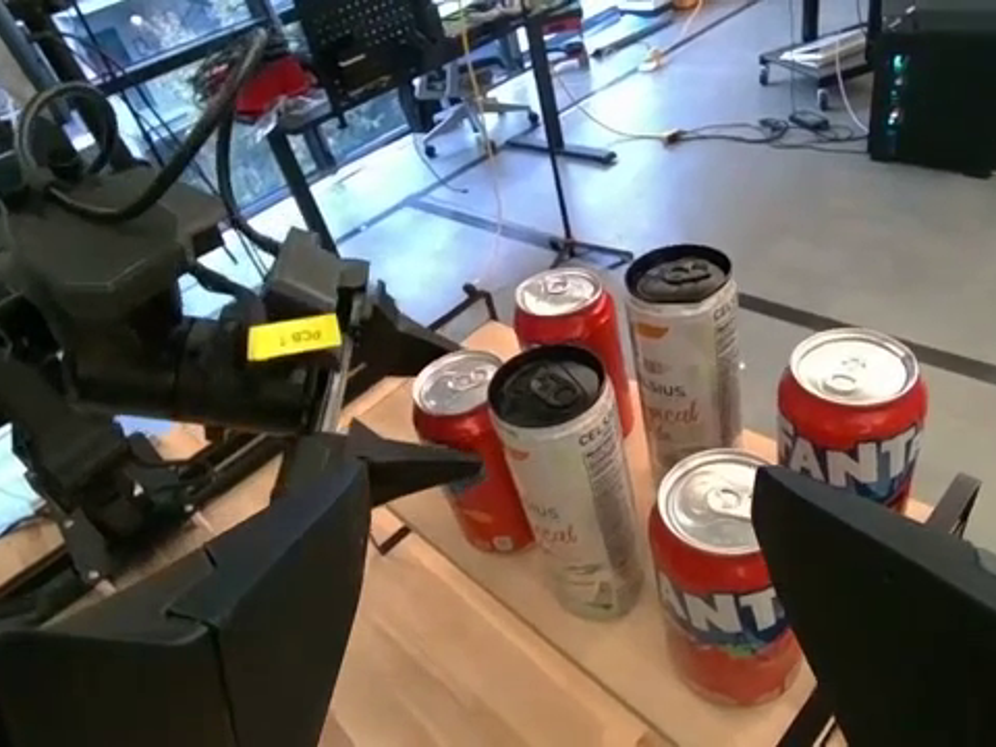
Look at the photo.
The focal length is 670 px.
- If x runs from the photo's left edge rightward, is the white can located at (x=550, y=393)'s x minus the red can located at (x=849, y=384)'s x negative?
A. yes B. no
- A
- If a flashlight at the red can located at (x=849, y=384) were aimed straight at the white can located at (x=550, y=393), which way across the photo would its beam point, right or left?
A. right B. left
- B
